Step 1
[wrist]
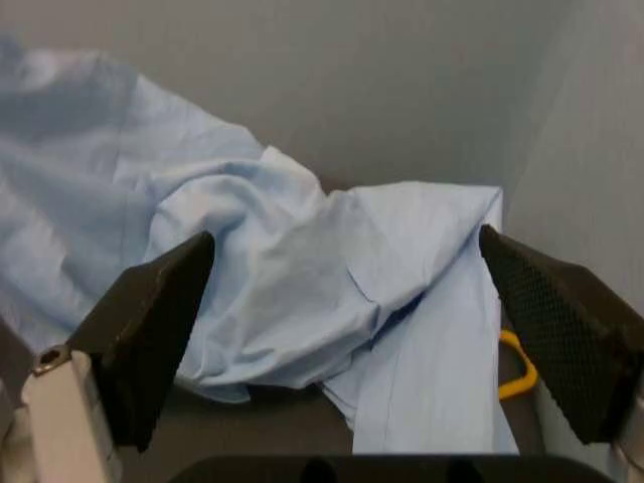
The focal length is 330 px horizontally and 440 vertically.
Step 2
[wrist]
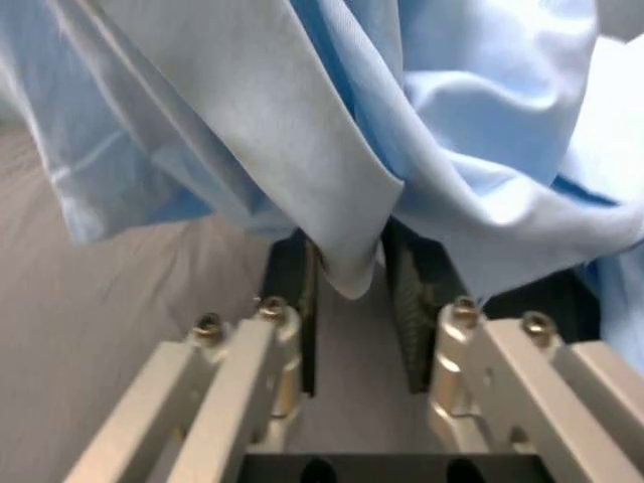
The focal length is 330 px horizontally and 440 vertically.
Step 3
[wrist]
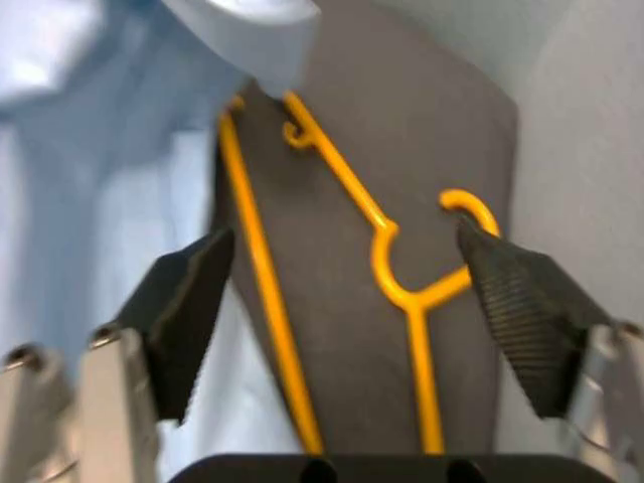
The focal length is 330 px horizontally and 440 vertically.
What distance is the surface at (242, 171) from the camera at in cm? 26.8
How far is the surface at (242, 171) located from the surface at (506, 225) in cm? 26.2
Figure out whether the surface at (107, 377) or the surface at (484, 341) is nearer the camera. surface at (107, 377)
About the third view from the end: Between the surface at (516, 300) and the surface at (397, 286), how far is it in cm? 23.6
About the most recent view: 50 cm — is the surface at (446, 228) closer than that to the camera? yes
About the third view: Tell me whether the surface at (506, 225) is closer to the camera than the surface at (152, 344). no
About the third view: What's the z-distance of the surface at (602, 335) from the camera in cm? 7.5
